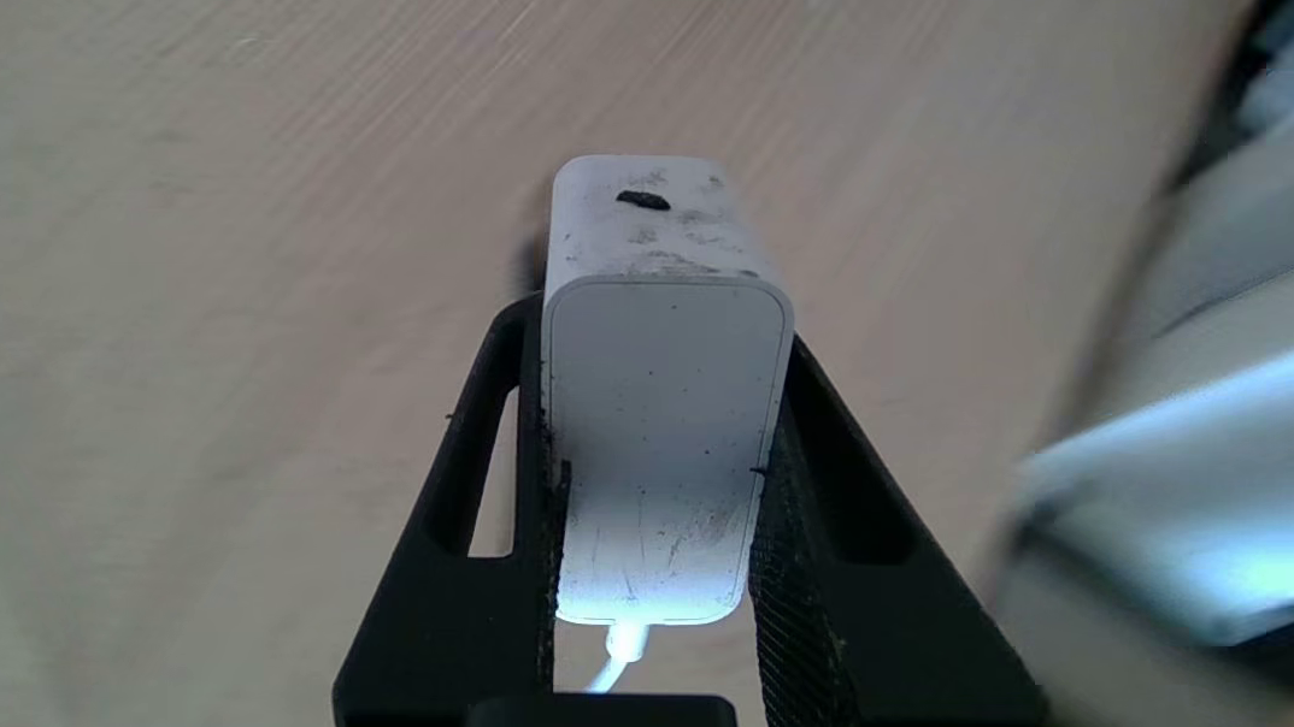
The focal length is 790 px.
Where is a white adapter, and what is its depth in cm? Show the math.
Location: (665, 321)
Edges: (542, 389), (782, 389)
Size in the image = 782 - 542 = 240 px
Real size ≈ 3.0 cm
Depth = focal length × real size / size in the image = 790 × 3.0 / 240 = 9.9 cm
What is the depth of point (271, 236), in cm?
26.8
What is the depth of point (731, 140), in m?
0.32
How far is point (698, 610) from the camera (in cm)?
11.7
